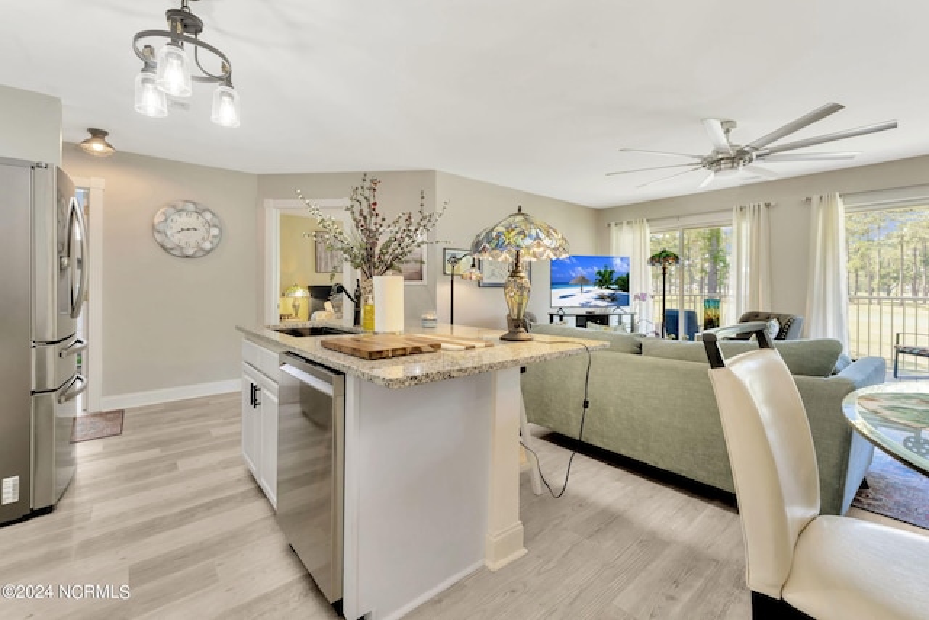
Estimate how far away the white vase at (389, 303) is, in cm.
199.3
